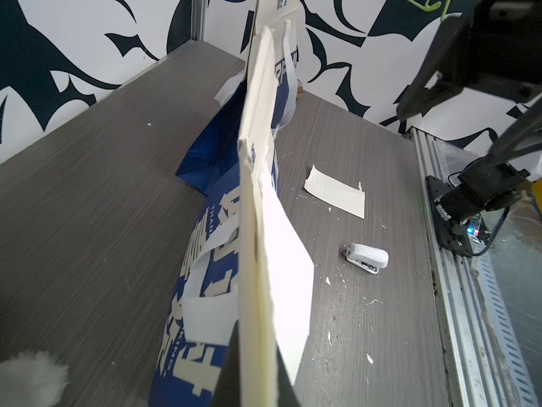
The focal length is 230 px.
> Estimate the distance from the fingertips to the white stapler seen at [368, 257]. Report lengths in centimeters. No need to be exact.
34 cm.
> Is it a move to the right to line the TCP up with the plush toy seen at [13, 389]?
Nope.
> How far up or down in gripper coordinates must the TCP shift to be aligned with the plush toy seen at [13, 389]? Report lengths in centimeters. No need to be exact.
13 cm down.
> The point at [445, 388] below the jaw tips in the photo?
Yep.
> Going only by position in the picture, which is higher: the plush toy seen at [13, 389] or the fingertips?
The fingertips.
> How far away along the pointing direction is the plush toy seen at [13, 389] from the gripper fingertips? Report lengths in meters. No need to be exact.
0.04 m.
